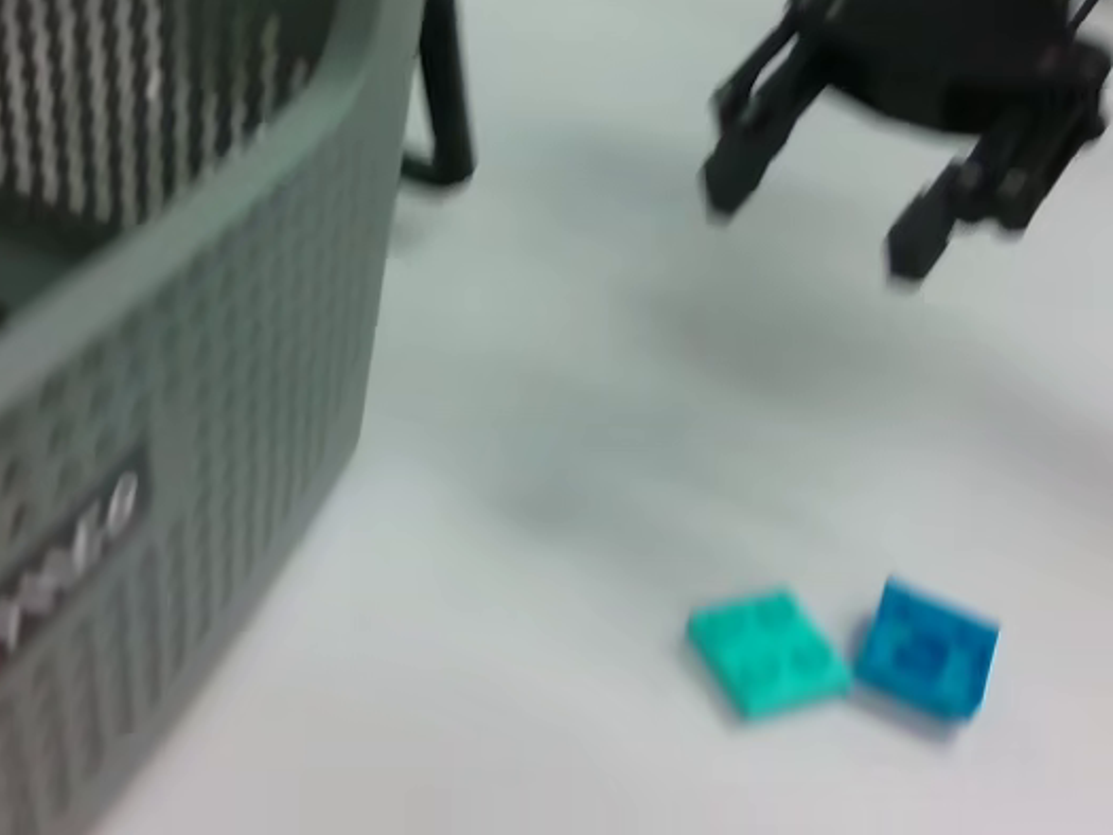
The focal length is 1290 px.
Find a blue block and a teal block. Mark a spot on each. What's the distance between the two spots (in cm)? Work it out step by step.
Blue block: at (927, 653), depth ~ 34.8 cm
Teal block: at (766, 653), depth ~ 34.2 cm
Difference in the image plane ~ 4.4 cm
Depth difference = 34.8 - 34.2 = 0.6 cm
Distance = sqrt(difference in the image plane**2 + depth difference**2) = sqrt(4.4**2 + 0.6**2) = 4.4 cm
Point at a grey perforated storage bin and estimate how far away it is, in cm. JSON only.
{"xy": [7, 571], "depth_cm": 20.7}
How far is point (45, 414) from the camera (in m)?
0.20
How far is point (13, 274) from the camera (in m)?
0.44
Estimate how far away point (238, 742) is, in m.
0.32
